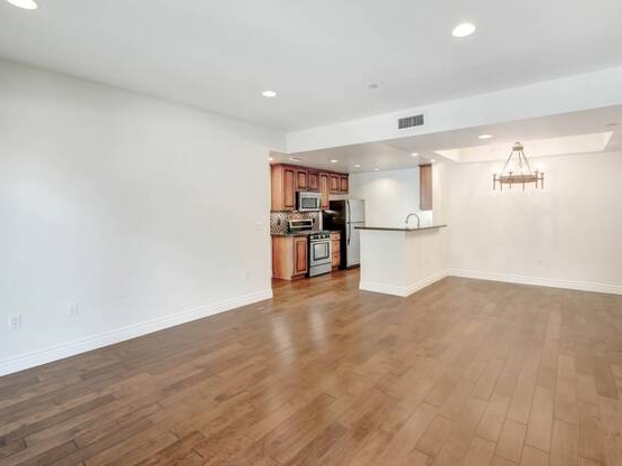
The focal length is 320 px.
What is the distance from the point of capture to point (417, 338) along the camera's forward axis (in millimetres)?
3517

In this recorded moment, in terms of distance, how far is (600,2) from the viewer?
79.7 inches

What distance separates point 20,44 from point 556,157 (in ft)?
23.9

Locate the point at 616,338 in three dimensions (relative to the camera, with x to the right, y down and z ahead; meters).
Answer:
(3.33, 1.15, 3.39)

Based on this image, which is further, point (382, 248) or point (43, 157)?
point (382, 248)

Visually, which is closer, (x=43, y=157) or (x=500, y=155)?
(x=43, y=157)

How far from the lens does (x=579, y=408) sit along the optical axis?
2216mm

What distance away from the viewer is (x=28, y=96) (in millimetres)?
3062

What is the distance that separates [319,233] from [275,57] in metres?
4.62

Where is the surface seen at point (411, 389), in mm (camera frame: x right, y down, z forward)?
(799, 1234, 2526)

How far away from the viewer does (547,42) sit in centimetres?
249

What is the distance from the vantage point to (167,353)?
3.33 metres

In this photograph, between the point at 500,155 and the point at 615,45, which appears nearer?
the point at 615,45

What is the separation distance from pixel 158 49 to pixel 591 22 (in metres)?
3.30

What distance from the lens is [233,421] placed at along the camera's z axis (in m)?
2.20

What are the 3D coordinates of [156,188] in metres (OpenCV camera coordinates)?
(-1.83, -0.53, 3.93)

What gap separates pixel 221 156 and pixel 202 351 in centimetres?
260

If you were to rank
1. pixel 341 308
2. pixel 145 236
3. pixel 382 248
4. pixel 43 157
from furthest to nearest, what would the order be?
1. pixel 382 248
2. pixel 341 308
3. pixel 145 236
4. pixel 43 157

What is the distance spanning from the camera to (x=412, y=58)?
281cm

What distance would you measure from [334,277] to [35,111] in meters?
5.36

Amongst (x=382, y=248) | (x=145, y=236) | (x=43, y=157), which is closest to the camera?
(x=43, y=157)

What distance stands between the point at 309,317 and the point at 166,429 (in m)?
2.36

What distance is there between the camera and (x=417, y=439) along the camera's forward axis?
1956 mm
